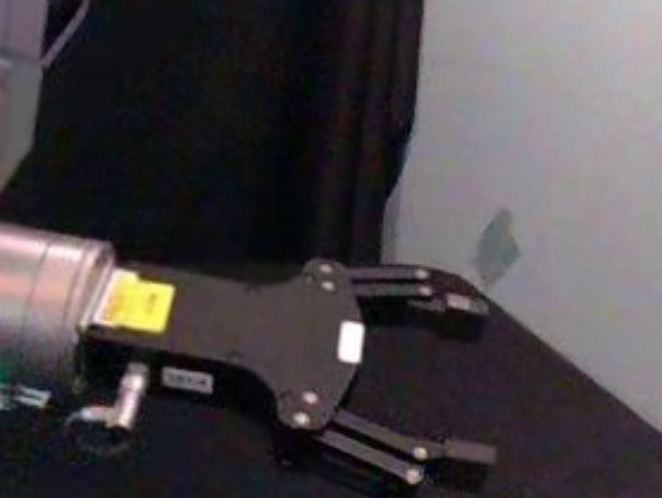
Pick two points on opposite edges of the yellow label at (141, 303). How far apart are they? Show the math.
Real size: about 2.3 cm
Endpoints: (107, 295), (169, 311)
Size in pixels = sqrt((169 - 107)^2 + (311 - 295)^2) = 64 px
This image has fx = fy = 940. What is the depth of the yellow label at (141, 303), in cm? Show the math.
Depth = focal length * real size / size in pixels = 940 * 2.3 / 64 = 33.8 cm
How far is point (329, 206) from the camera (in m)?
0.99
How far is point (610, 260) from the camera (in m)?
0.67
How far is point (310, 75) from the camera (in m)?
0.99
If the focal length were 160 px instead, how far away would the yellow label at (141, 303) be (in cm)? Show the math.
Depth = focal length * real size / size in pixels = 160 * 2.3 / 64 = 5.8 cm
